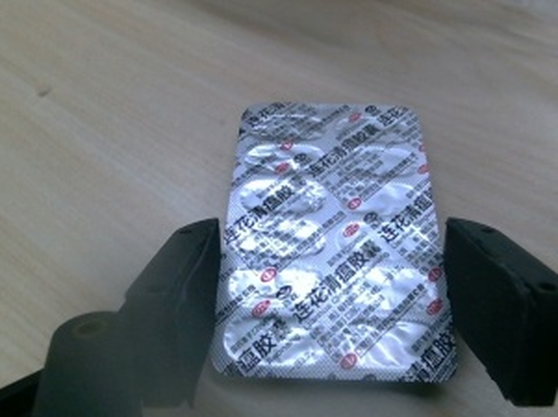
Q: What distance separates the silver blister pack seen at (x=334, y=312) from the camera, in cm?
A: 8 cm
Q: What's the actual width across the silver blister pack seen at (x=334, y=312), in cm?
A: 5 cm
